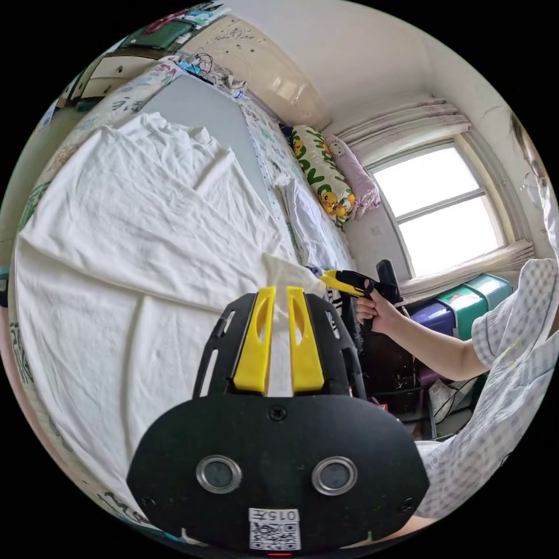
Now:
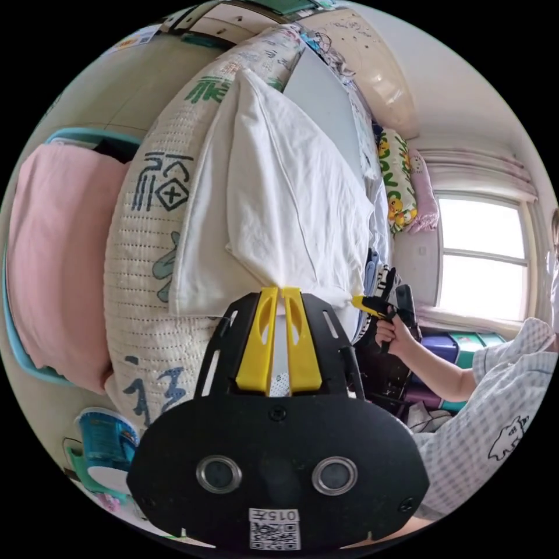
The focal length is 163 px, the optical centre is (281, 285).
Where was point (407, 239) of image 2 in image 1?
[357, 226]
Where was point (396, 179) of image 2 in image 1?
[321, 172]
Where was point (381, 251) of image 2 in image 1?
[323, 261]
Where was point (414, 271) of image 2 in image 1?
[375, 253]
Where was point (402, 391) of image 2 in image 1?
[415, 377]
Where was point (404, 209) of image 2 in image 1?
[340, 199]
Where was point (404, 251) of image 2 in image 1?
[358, 239]
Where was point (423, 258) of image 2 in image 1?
[380, 237]
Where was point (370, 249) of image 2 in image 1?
[306, 266]
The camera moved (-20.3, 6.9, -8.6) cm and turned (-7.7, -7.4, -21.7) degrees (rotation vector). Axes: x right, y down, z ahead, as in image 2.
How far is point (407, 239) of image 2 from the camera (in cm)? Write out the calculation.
Same point in image 1: (357, 226)
Lens distortion: too large to triangulate
Estimated depth ≈ 162.9 cm
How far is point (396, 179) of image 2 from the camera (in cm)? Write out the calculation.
Same point in image 1: (321, 172)
Lens distortion: too large to triangulate
Estimated depth ≈ 110.0 cm
